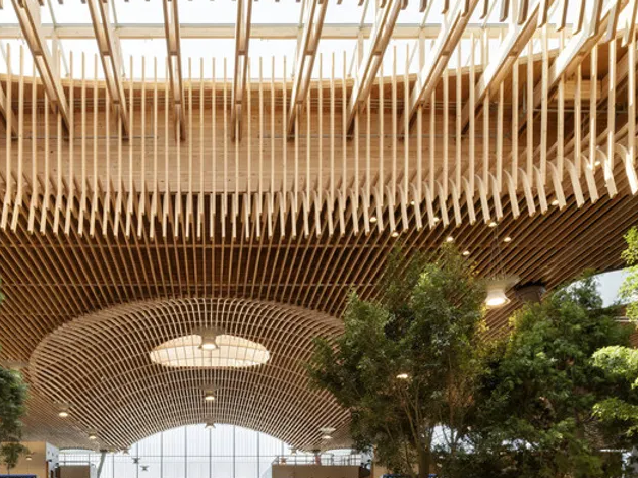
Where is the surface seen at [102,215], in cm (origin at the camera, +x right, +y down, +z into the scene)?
(-327, -36, 1665)

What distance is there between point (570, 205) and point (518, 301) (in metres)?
7.88

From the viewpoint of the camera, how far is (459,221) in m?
15.2

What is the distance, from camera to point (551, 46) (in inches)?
565

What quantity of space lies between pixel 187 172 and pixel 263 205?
2.33 metres

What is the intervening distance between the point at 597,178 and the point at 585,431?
898 centimetres

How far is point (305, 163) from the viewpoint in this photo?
14.0m

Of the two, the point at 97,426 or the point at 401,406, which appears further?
the point at 97,426

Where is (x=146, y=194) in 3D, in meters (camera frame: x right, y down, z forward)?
(-2.26, -0.58, 14.50)

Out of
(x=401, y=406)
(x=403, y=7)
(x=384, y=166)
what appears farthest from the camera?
(x=401, y=406)

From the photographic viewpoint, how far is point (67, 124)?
527 inches

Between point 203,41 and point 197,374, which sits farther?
point 197,374

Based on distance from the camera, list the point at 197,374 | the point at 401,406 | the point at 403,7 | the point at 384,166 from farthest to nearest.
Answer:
the point at 197,374
the point at 401,406
the point at 384,166
the point at 403,7

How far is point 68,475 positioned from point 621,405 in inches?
1709

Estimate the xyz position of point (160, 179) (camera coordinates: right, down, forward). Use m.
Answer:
(-2.01, -0.76, 14.06)

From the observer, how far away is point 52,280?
2158 cm

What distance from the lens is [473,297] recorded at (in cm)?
1940

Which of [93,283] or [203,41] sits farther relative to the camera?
[93,283]

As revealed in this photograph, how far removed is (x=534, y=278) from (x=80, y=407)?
2636 cm

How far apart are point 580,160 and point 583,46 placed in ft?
6.24

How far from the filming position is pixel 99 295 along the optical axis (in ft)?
79.0

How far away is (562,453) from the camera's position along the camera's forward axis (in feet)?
67.9

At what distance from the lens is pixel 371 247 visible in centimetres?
1999
